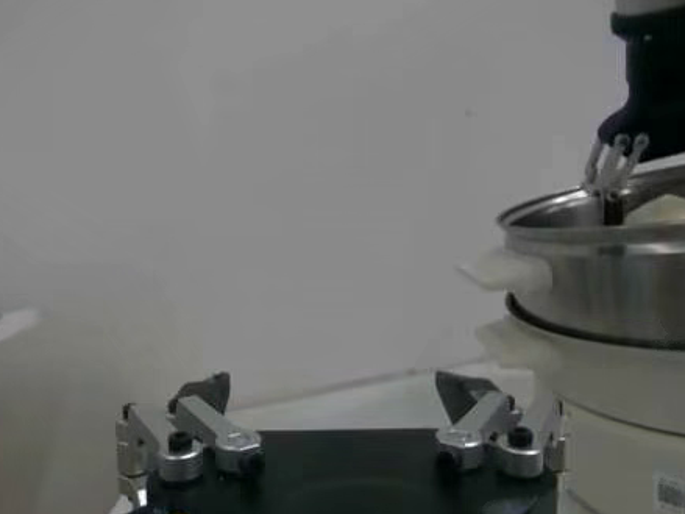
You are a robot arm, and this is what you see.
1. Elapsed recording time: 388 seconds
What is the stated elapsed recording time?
388 seconds
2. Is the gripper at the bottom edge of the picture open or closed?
Open
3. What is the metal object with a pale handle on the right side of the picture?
A steel pot or steamer
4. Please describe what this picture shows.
The picture shows a robotic gripper in front of a plain pale wall, with a stainless steel vessel on a white base to the right and a dark robotic arm reaching into it from above.
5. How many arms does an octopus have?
Eight
6. Of the point at (386, 396) and the steamer located at (654, 275), which lies nearer to the camera? Tell me briefly.
The steamer located at (654, 275).
